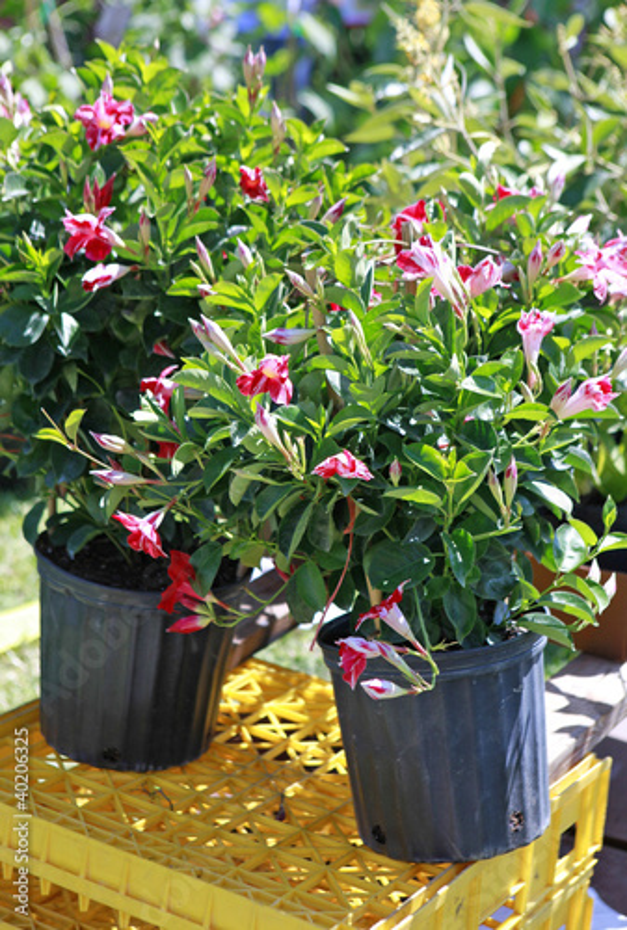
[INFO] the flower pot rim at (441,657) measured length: 0.22 m
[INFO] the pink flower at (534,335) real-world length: 0.07 m
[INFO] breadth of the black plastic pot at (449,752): 0.23 m
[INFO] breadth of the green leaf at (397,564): 0.04 m
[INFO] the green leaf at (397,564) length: 0.07 m
